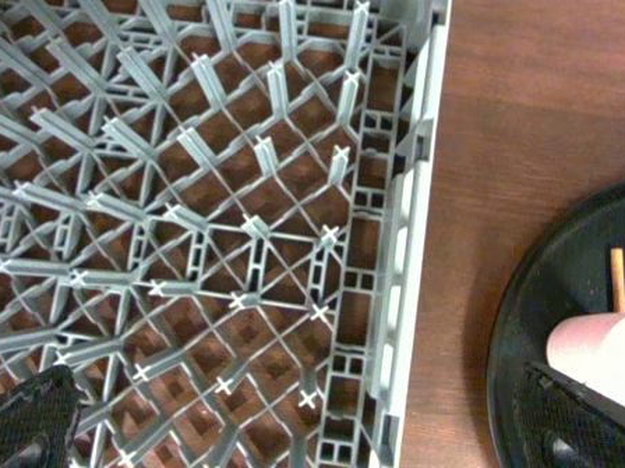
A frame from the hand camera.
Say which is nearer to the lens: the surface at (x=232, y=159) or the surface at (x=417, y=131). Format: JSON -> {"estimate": "surface at (x=417, y=131)"}
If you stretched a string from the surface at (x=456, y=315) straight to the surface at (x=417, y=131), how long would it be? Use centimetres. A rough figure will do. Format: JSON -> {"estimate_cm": 17}
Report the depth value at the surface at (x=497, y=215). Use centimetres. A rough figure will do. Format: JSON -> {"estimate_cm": 39}
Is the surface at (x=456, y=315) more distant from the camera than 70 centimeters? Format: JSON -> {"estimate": false}
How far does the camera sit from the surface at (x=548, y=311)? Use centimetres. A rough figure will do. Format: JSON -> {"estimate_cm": 38}
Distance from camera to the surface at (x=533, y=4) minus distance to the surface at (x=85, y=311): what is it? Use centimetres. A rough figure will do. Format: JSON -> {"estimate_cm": 5}
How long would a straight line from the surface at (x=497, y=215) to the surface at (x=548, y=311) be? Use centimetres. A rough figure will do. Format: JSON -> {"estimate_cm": 9}
